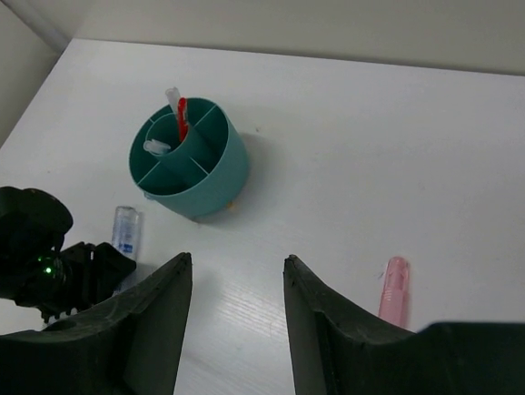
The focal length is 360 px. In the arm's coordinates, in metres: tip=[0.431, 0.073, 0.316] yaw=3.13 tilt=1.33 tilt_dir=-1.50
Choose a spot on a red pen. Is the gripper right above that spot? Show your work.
Red pen: pixel (183, 105)
Going straight down, the gripper lands at: (332, 339)
Offset right in the picture ≈ -0.122 m
Offset up in the picture ≈ 0.238 m
Picture right, in the arm's axes = (cos(yaw), sin(yaw)) = (cos(3.13), sin(3.13)) = (-1.000, 0.012)
Picture up, in the arm's axes = (-sin(yaw), cos(yaw)) = (-0.012, -1.000)
Move = offset right × picture right + offset up × picture up = -0.122 × (-1.000, 0.012) + 0.238 × (-0.012, -1.000) = (0.119, -0.239) m
New position = tip + move = (0.431, 0.073) + (0.119, -0.239) = (0.550, -0.166) m
Length of the move = √(0.119² + (-0.239)²) = 0.267 m
Lined up (within 0.02 m)? 0.267 ≥ 0.02, so no
